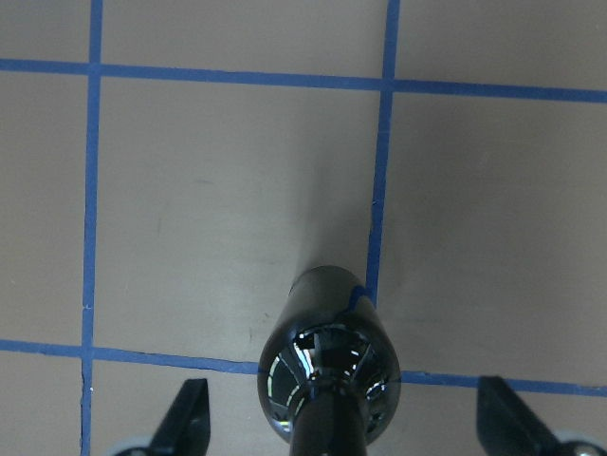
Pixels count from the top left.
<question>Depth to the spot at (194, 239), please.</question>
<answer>Its depth is about 37.0 cm.</answer>
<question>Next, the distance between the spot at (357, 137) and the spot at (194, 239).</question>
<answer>Looks like 16.0 cm.</answer>
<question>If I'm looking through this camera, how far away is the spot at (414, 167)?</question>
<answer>I'd estimate 35.8 cm.</answer>
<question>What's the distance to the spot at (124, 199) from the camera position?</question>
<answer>The camera is 36.9 cm from the spot at (124, 199).</answer>
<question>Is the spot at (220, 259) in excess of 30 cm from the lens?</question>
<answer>yes</answer>
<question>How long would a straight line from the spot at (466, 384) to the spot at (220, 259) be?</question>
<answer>About 23.4 cm, straight-line.</answer>
